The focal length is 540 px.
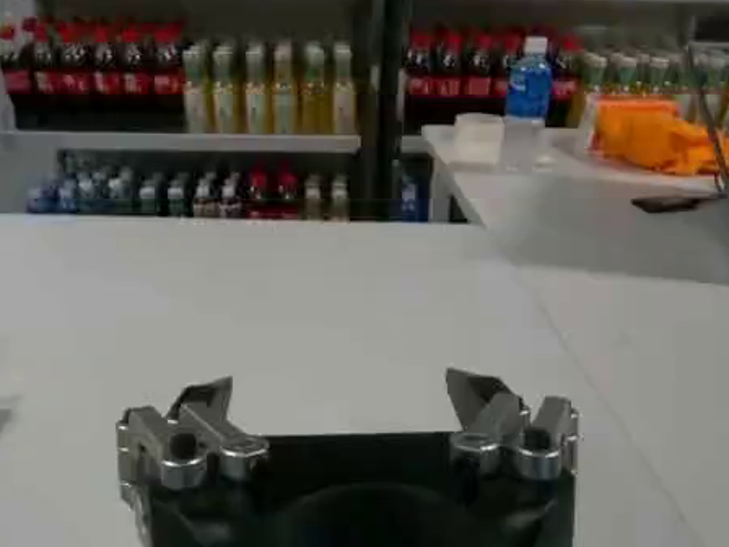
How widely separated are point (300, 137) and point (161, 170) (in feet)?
1.577

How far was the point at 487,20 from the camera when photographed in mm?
1489

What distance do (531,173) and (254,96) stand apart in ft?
2.342

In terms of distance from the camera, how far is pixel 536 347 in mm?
450

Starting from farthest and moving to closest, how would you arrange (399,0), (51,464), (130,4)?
(130,4), (399,0), (51,464)

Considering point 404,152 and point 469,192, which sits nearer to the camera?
point 469,192

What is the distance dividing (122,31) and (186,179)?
1.301 ft

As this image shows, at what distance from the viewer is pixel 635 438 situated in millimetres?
360

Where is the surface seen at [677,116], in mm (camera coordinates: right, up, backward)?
(576, 290, -1026)

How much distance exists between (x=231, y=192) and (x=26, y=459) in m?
1.137

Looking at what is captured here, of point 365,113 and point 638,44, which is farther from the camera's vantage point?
point 638,44

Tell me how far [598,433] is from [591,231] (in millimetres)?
384

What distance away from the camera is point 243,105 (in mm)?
1313

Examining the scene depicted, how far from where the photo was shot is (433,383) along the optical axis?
40.0 centimetres

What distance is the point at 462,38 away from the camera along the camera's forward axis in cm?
133.0

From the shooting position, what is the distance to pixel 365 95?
1.269 m

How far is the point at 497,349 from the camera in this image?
444 millimetres

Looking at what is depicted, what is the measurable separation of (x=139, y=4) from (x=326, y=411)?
148.6 centimetres

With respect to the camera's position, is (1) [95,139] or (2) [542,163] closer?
(2) [542,163]

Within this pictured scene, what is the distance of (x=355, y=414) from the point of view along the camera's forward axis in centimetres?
36.5

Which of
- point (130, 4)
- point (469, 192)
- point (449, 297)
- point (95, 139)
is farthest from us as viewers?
point (130, 4)

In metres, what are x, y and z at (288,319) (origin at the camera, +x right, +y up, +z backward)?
(-0.067, -0.040, -0.467)

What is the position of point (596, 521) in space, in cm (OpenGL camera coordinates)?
(12.6, -13.5, -30.1)
